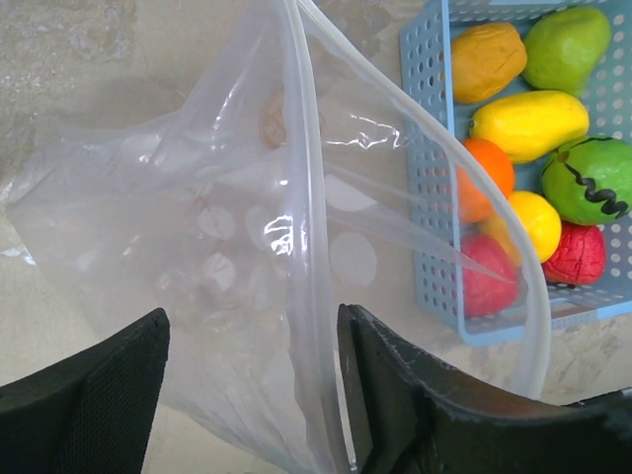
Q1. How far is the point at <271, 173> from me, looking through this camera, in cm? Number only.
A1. 36.6

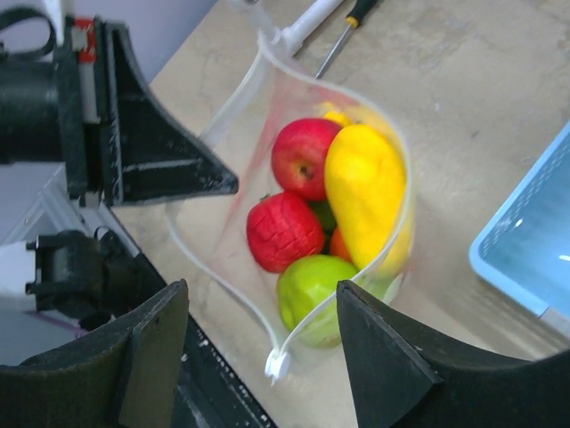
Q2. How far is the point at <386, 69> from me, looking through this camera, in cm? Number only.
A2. 48.2

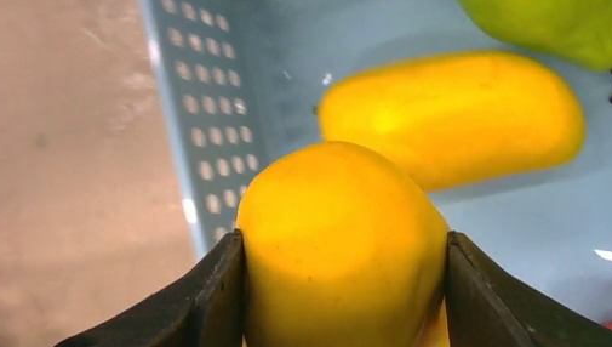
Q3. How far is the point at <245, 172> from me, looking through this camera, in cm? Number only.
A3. 26.6

